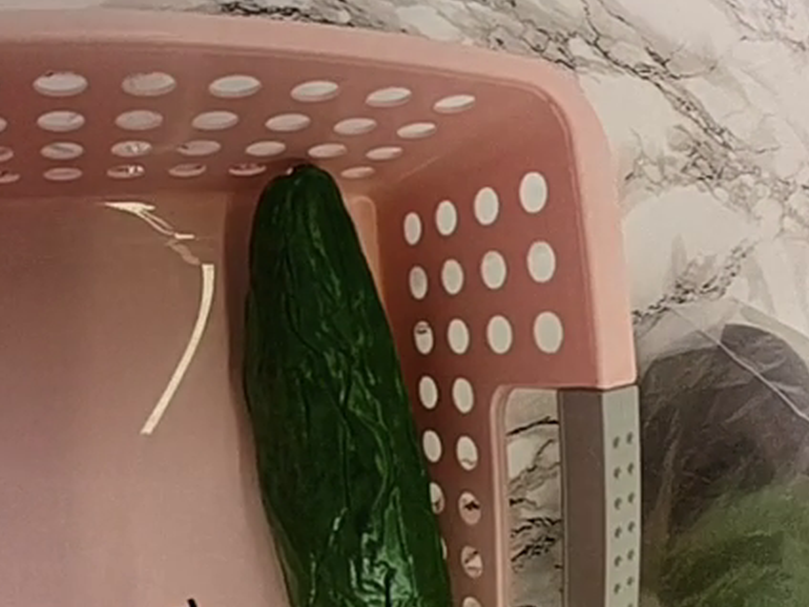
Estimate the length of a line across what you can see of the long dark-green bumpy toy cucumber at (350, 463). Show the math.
Real size ≈ 4.0 cm
Opposite edges: (261, 484), (421, 448)
Size in pixels = √((421 − 261)² + (484 − 448)²) = 164 px
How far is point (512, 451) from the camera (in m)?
0.208
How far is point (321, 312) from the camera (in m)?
0.143
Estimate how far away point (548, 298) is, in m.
0.128
